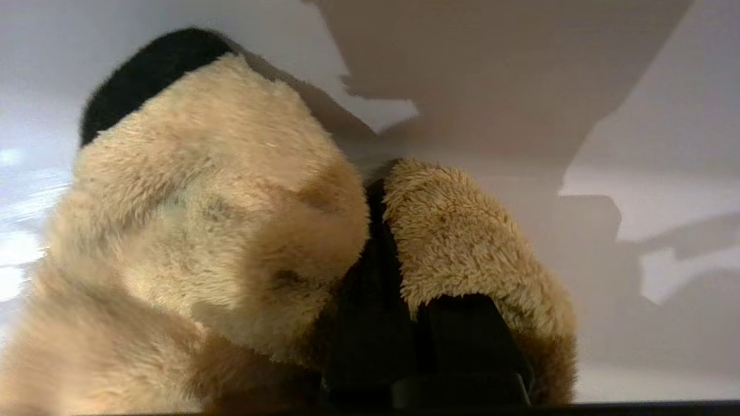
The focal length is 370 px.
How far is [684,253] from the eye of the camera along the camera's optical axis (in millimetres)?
144

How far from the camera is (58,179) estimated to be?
0.132m

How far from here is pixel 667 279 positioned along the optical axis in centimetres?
14.8

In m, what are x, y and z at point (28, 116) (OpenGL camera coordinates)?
(-0.112, 0.031, -0.121)

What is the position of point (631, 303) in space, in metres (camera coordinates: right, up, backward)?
(0.109, -0.038, -0.152)

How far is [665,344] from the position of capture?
0.159 metres

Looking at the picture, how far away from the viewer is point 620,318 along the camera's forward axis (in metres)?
0.155

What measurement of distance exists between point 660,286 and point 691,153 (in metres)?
0.056

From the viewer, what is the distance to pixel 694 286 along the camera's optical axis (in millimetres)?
150

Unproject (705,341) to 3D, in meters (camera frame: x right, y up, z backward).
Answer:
(0.145, -0.057, -0.158)

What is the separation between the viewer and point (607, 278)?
0.486ft

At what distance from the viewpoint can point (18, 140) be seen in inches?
4.89

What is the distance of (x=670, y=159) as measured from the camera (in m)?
0.128
